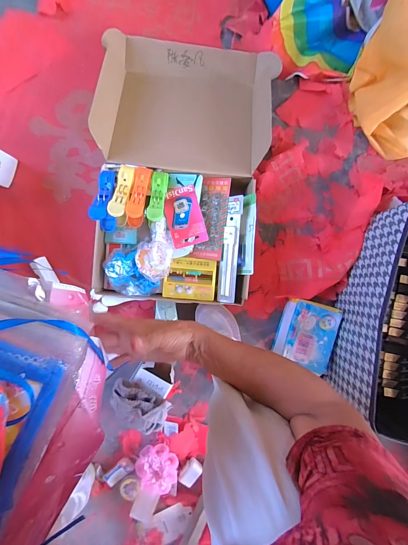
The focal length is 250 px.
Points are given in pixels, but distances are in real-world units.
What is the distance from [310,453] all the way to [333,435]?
0.04m

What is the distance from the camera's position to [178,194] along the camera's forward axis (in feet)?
1.78

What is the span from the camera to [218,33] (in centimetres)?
61.2

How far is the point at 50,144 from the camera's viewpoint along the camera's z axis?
0.60 meters

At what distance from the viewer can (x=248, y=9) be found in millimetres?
600

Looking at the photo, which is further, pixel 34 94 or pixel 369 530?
pixel 34 94

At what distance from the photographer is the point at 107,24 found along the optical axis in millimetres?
614

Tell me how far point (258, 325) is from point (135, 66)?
2.243ft

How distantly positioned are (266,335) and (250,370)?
1.015ft

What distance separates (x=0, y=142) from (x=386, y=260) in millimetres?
871

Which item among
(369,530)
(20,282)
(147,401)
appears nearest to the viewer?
(369,530)

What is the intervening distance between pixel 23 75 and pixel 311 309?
0.85 metres

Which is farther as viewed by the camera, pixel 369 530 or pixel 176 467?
pixel 176 467

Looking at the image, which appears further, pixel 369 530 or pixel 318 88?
pixel 318 88

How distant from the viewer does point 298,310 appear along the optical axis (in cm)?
55.2

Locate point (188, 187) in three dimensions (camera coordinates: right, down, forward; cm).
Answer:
(-3.2, -18.1, 53.9)

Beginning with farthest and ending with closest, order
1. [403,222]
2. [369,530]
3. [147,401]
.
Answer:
[147,401]
[403,222]
[369,530]

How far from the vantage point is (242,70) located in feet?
1.99

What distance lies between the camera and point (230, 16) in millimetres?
607

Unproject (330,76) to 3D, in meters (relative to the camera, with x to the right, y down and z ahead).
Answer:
(0.300, -0.466, 0.598)

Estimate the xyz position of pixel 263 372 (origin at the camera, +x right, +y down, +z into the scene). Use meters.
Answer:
(0.076, 0.128, 0.321)

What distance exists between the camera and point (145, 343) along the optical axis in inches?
10.82

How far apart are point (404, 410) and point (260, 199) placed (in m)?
0.60
